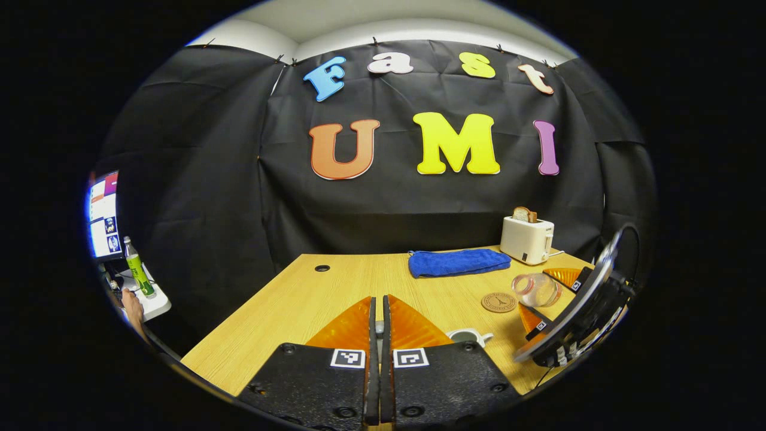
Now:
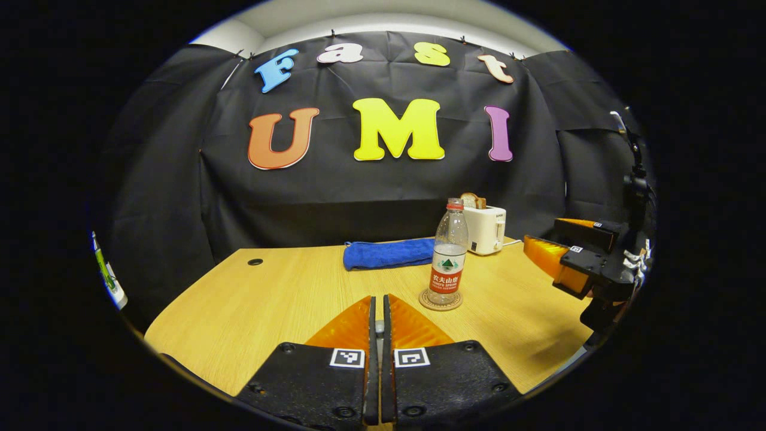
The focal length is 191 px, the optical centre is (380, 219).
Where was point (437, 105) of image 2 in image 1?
[491, 120]
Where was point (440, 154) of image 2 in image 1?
[496, 169]
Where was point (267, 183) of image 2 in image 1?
[332, 192]
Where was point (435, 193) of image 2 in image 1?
[491, 207]
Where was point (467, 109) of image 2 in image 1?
[517, 123]
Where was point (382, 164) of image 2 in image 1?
[443, 178]
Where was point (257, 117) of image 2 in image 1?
[316, 127]
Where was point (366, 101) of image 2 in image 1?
[425, 115]
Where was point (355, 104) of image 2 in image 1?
[415, 118]
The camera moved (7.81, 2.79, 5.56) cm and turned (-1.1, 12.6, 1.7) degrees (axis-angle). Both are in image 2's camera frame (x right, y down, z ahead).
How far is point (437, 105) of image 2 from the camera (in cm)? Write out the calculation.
Same point in image 1: (491, 120)
Lens distortion: too large to triangulate
Estimated depth ≈ 64.3 cm
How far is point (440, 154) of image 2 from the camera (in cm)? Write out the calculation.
Same point in image 1: (496, 169)
Lens distortion: too large to triangulate
Estimated depth ≈ 67.5 cm
